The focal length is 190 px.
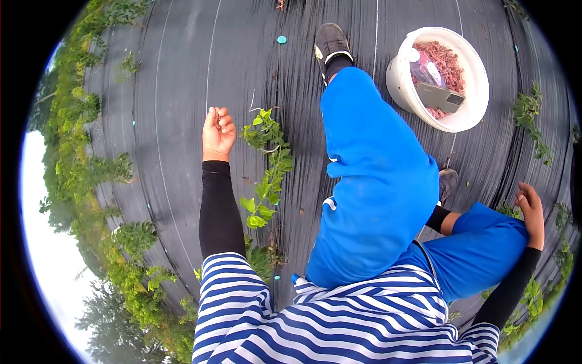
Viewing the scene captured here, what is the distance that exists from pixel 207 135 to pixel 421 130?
2.057ft

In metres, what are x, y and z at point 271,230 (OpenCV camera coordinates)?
(-0.140, 0.197, 0.796)

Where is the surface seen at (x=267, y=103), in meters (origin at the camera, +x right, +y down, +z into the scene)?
(-0.116, -0.267, 0.561)

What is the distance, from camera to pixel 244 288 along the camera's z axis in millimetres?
243

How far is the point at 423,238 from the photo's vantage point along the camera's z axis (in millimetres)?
664

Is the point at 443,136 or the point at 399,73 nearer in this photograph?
the point at 399,73

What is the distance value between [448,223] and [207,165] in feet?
2.197

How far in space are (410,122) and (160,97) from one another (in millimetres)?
1071

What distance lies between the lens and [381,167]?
162mm

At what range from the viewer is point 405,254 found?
0.343 meters

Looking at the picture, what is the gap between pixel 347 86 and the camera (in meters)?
0.245

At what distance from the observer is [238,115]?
59.6cm

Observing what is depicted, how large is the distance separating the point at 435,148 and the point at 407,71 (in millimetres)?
354

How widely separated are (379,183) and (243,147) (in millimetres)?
581

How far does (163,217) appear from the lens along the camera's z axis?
986mm

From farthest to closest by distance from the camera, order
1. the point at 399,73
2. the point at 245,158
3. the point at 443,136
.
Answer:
the point at 245,158, the point at 443,136, the point at 399,73

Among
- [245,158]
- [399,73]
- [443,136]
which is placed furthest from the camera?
[245,158]

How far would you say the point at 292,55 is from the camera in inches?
18.82

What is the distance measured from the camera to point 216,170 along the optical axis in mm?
379

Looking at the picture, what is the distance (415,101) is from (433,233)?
0.593 meters

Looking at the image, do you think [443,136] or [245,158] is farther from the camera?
[245,158]

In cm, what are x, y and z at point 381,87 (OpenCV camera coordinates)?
(24.4, -30.7, 48.4)
